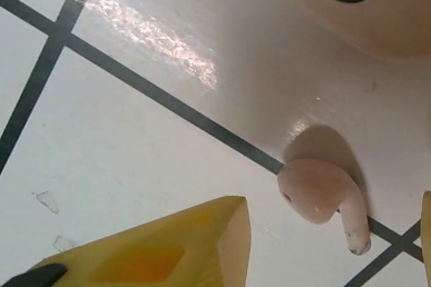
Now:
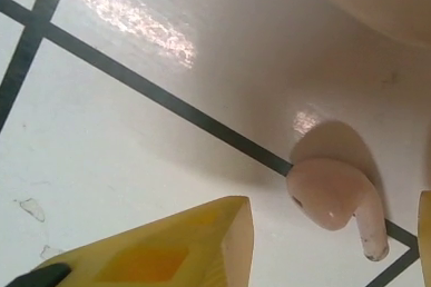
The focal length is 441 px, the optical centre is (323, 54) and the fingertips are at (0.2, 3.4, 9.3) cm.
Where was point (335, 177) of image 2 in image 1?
[321, 176]
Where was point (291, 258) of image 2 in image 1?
[281, 251]
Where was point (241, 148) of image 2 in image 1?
[238, 149]
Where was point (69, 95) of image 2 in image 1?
[85, 97]
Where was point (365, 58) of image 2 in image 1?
[349, 69]
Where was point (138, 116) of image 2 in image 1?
[146, 117]
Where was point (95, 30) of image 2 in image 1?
[110, 40]
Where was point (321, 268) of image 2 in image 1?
[309, 261]
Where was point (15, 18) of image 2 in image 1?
[40, 28]
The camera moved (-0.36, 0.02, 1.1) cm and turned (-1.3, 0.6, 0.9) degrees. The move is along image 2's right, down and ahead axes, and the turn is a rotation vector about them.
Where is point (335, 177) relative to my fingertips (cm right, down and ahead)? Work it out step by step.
Same point in image 1: (321, 176)
Lens distortion: small
With the camera's turn undone = (321, 176) rotated by (1.3, -0.6, -0.9) degrees = (318, 165)
Shift in x = 318 - 335 = -17 px
Pixels from centre = 318 - 323 = -5 px
Depth = (focal length × move right - pixels from centre × move ahead) / shift = (441 × (-0.36) - (-5) × 1.1) / (-17) = (-158.76 - (-5.5)) / (-17) = -153.26 / (-17) = 9.0 cm
Right of the camera = (x - centre x) × depth / focal length = (335 - 323) × 9.0 / 441 = 0.2 cm
Down from the camera = (y - centre y) × depth / focal length = (177 - 54) × 9.0 / 441 = 2.5 cm
From the fingertips = (right, down, depth) - fingertips = (0.2, 2.5, 9.0) - (0.2, 3.4, 9.3) = (0.0, -0.9, -0.3) cm
If I closed now, would that point be between the fingertips? yes
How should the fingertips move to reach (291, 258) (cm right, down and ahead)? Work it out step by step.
Same point in image 1: (281, 251)
Lens distortion: small
With the camera's turn undone = (281, 251) rotated by (1.3, -0.6, -0.9) degrees = (280, 240)
Shift in y = 240 - 258 = -18 px
Pixels from centre = 240 - 54 = 186 px
Depth = (focal length × move down - pixels from centre × move ahead) / shift = (441 × 0.02 - 186 × 1.1) / (-18) = (8.82 - 204.6) / (-18) = -195.78 / (-18) = 10.9 cm
Right of the camera = (x - centre x) × depth / focal length = (291 - 323) × 10.9 / 441 = -0.8 cm
Down from the camera = (y - centre y) × depth / focal length = (258 - 54) × 10.9 / 441 = 5.0 cm
From the fingertips = (right, down, depth) - fingertips = (-0.8, 5.0, 10.9) - (0.2, 3.4, 9.3) = (-1.0, 1.6, 1.6) cm
If I closed now, would that point be between the fingertips? no
